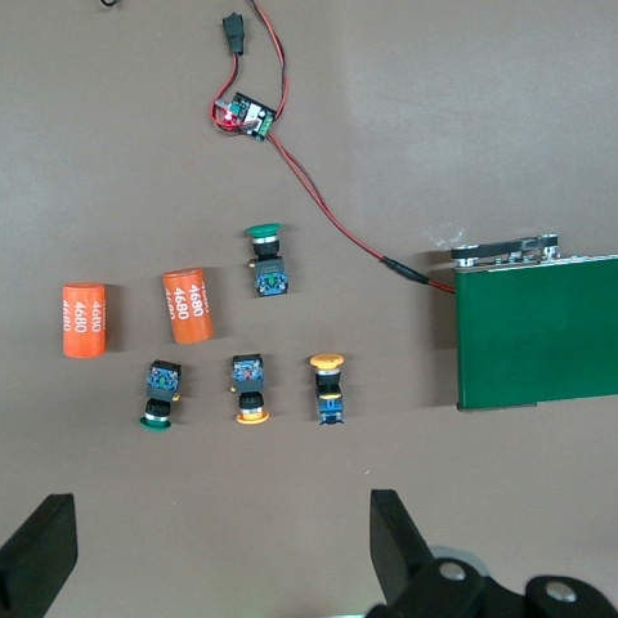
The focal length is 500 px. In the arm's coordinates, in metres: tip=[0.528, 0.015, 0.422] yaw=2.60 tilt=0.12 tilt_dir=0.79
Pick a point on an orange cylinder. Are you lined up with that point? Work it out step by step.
Orange cylinder: at (186, 295)
Going straight down, the gripper lands at: (258, 295)
Offset right in the image ≈ -0.079 m
Offset up in the image ≈ 0.004 m
Image right, in the arm's axes = (cos(yaw), sin(yaw)) = (cos(2.60), sin(2.60)) = (-0.857, 0.516)
Image up, in the arm's axes = (-sin(yaw), cos(yaw)) = (-0.516, -0.857)
Move = offset right × image right + offset up × image up = -0.079 × (-0.857, 0.516) + 0.004 × (-0.516, -0.857) = (0.066, -0.044) m
Target = tip + move = (0.528, 0.015) + (0.066, -0.044) = (0.594, -0.029) m
Distance to move = √(0.066² + (-0.044)²) = 0.079 m
Lined up (within 0.02 m)? 0.079 ≥ 0.02, so no
